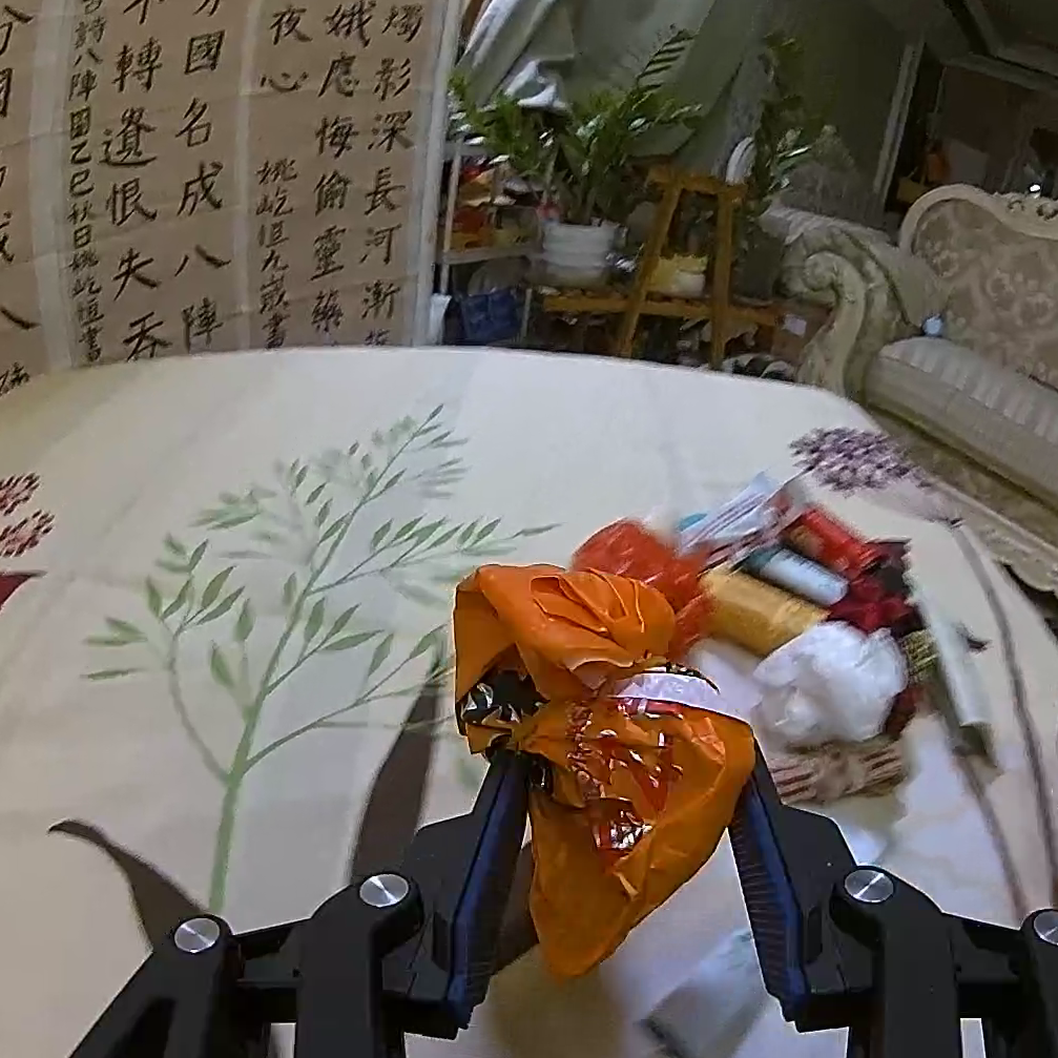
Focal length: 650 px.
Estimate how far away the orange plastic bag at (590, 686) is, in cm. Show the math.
Actual size ≈ 6.6 cm
Endpoints: (547, 567), (666, 896)
Size in the image = √((666 − 547)² + (896 − 567)²) = 350 px
Depth = focal length × actual size ÷ size in the image = 650 × 6.6 ÷ 350 = 12.3 cm
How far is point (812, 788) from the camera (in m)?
0.19
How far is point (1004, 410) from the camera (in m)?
1.32
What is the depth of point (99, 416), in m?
0.33
